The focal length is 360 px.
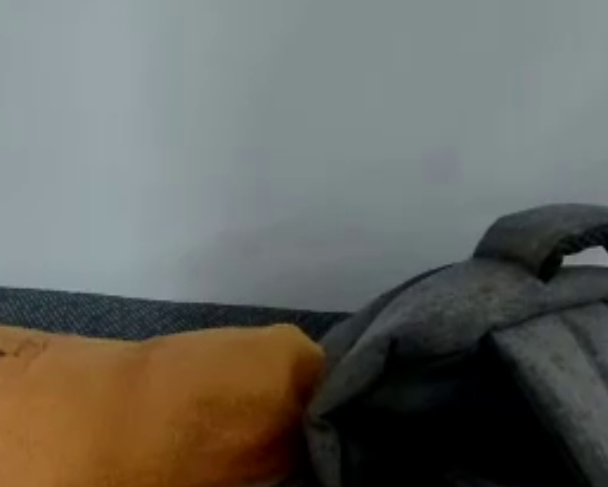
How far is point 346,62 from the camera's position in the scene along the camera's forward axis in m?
0.136

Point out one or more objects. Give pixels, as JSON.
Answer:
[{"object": "grey backpack", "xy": [576, 379]}]

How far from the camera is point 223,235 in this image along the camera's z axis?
6.49 inches

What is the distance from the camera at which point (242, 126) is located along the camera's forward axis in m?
0.146

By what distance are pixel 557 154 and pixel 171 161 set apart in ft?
0.620

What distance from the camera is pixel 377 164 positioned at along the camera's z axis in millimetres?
155

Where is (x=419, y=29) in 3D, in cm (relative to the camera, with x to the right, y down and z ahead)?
(4.2, -8.7, 13.0)

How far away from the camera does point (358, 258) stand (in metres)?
0.178

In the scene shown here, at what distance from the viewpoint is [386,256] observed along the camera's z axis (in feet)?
0.589

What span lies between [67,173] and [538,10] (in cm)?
21.2

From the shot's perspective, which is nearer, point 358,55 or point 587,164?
point 358,55

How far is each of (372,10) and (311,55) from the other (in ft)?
0.096

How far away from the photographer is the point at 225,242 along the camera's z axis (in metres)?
0.166

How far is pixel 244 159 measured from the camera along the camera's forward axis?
5.96 inches

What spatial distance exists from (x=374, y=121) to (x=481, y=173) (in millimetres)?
61

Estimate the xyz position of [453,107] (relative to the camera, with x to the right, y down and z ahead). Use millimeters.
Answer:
(62, -61, 144)

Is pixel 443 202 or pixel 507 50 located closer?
pixel 507 50

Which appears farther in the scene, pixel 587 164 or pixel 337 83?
pixel 587 164
